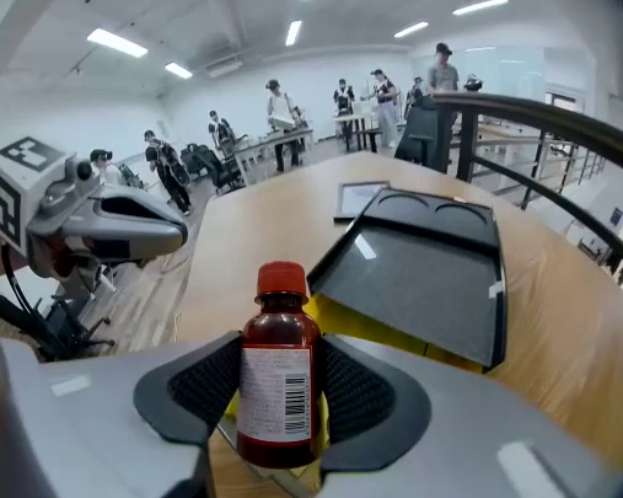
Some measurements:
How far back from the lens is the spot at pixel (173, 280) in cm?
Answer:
Roughly 158 cm
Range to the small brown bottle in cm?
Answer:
Roughly 8 cm
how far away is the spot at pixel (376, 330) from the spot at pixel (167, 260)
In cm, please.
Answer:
Roughly 254 cm
